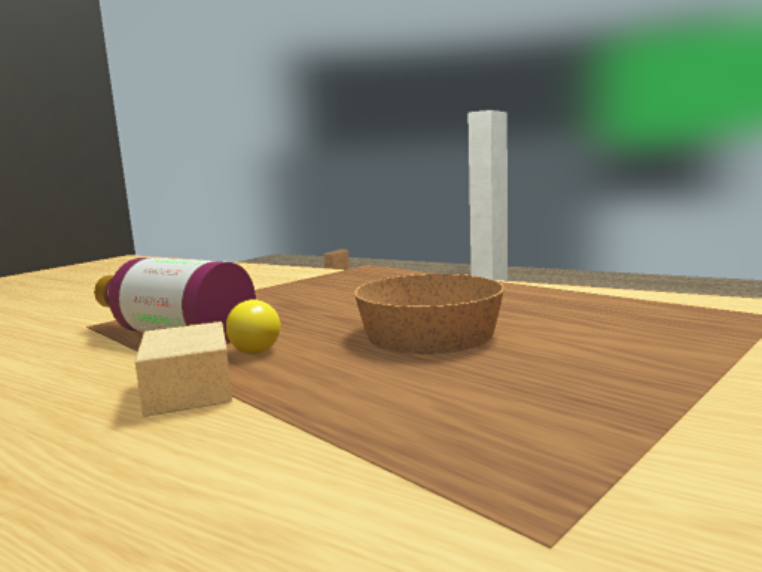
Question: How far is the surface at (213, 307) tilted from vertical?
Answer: 0°

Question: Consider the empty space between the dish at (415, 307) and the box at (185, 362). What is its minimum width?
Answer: 10.0 centimeters

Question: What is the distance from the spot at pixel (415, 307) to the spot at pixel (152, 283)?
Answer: 21.3 centimeters

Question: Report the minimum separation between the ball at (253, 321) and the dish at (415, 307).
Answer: 6.0 centimeters

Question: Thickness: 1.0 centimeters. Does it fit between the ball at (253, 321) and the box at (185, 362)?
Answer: yes

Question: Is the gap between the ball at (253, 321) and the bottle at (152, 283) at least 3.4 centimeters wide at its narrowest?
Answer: no

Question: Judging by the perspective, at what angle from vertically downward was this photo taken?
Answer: 78°

